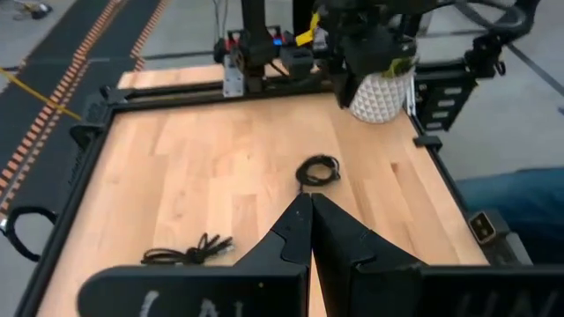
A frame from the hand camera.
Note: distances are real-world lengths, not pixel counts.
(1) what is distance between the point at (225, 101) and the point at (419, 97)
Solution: Approximately 55.5 cm.
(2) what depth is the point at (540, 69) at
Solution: Approximately 231.4 cm.
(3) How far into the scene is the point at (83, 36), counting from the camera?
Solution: Approximately 277.6 cm.
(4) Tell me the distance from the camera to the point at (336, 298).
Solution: Approximately 7.5 cm.
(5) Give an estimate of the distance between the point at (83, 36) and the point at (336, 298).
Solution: Approximately 358.4 cm.
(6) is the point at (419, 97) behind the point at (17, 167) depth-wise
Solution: No.
